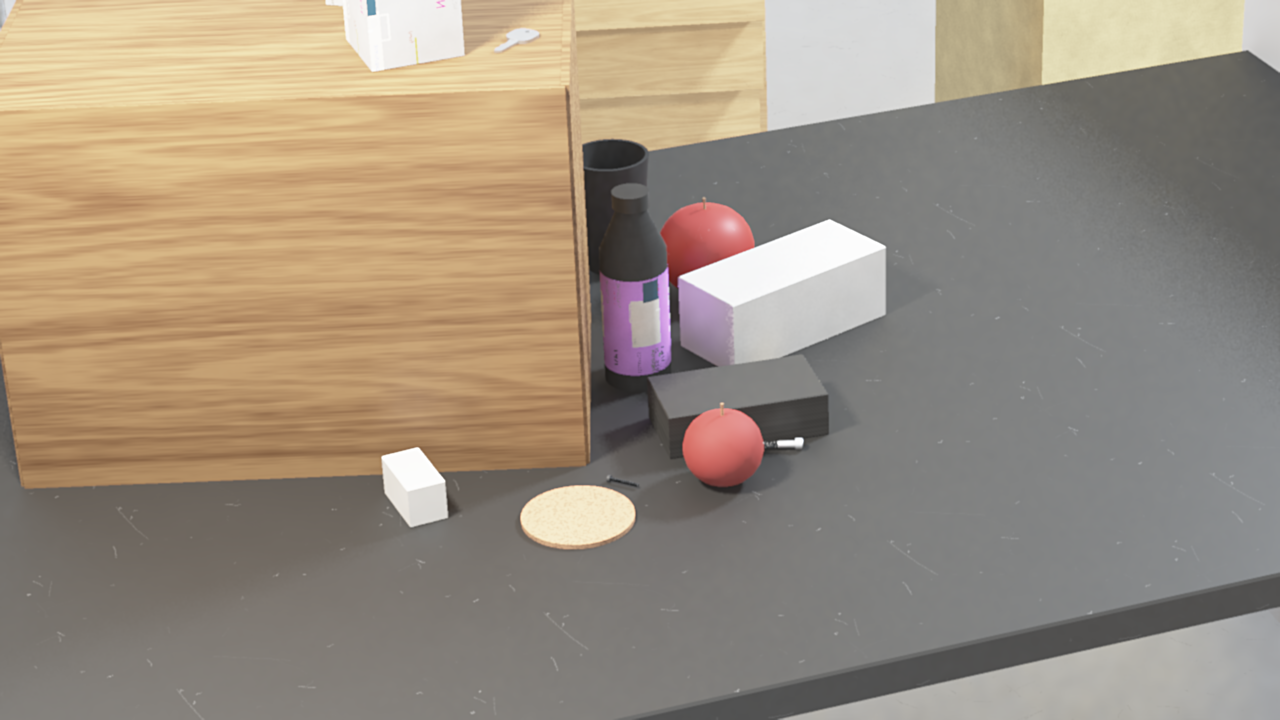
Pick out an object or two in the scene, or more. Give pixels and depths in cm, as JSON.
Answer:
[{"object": "key", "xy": [518, 39], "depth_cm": 218.8}, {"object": "block", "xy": [414, 487], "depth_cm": 217.1}]

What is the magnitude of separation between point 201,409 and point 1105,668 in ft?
3.94

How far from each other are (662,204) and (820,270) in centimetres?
31.7

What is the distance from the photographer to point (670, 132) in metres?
3.71

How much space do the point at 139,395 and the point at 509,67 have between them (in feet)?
1.26

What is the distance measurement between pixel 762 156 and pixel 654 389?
1.766 ft

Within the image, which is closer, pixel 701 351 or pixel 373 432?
pixel 373 432

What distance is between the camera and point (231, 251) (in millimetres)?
2166

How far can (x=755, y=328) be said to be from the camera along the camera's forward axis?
2.37 m

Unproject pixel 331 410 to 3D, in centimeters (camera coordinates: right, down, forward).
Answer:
(-23.7, 3.9, 223.0)

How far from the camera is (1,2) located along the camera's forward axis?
3.39 m

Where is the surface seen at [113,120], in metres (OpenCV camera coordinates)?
(-0.383, -0.174, 2.116)

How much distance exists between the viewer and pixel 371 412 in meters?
2.23

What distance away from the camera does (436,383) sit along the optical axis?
2.22 meters

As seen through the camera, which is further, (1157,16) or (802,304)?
(1157,16)

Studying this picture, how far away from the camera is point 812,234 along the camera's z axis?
245.8 centimetres

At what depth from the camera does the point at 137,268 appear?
7.126 feet
